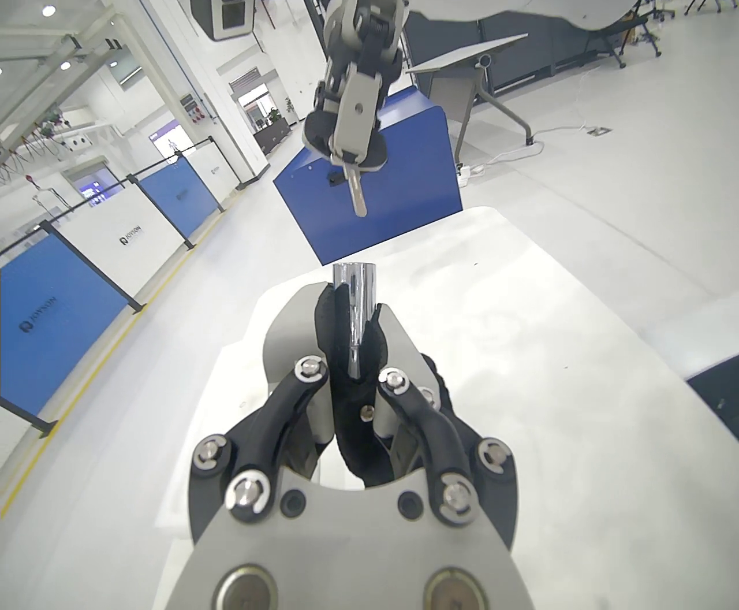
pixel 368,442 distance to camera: 10.9 cm
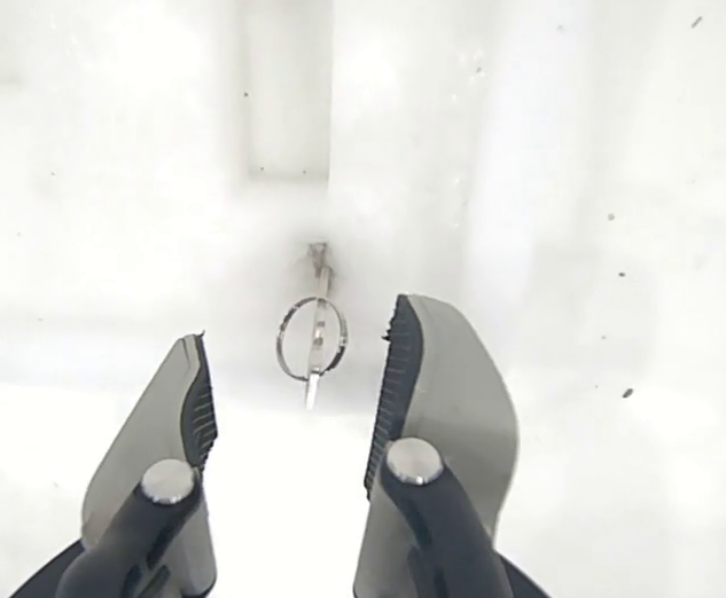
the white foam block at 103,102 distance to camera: 13.1 cm
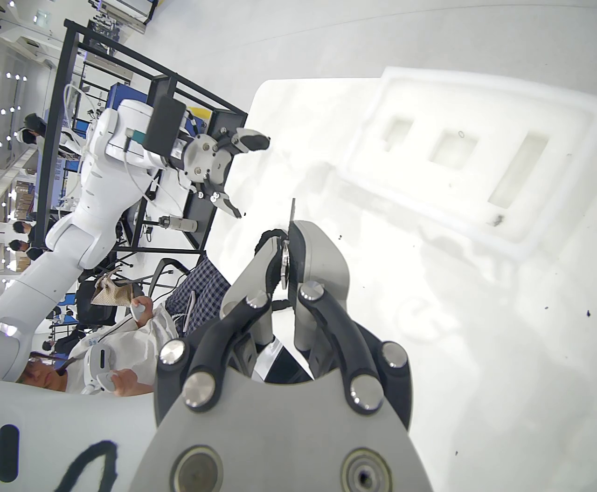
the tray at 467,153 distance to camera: 29.4 cm
